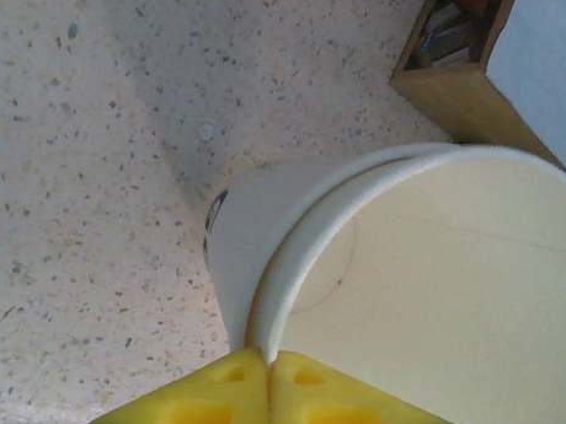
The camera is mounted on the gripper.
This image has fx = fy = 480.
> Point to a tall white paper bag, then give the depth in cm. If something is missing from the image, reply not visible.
not visible
> Are the camera and the surface at (202, 243) separated by more than 46 cm?
No
> Give a pixel on any cup, and its distance along the optical axis in cm. If something is missing from the image, reply not visible.
(423, 302), 16 cm
